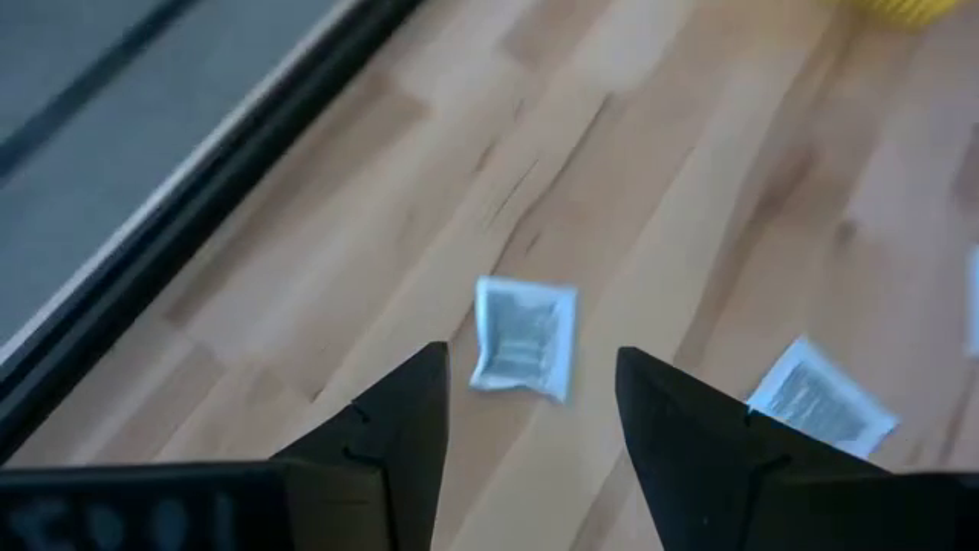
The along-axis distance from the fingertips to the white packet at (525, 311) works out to 12.9 centimetres.
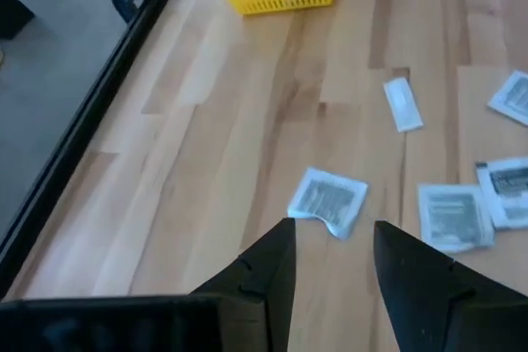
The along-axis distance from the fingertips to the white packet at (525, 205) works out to 11.6 centimetres.
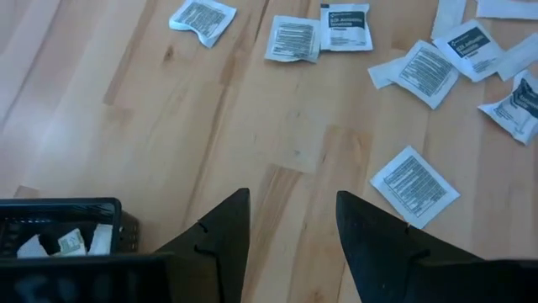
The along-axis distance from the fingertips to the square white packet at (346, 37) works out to 19.3 centimetres.
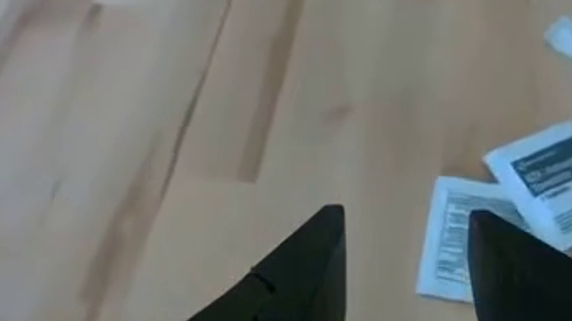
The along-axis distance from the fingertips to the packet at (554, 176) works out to 12.9 centimetres.
